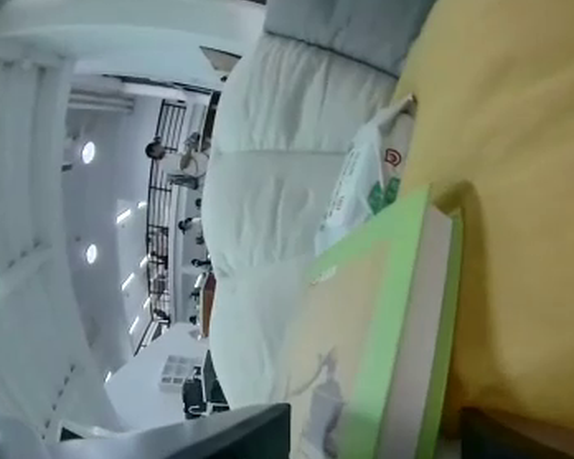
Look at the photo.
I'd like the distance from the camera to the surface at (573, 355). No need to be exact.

about 0.03 m

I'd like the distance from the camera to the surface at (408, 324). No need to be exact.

about 0.08 m

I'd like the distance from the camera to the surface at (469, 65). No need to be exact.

about 0.14 m

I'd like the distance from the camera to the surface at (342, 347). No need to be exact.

about 0.11 m

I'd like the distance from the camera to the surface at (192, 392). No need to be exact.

about 3.86 m

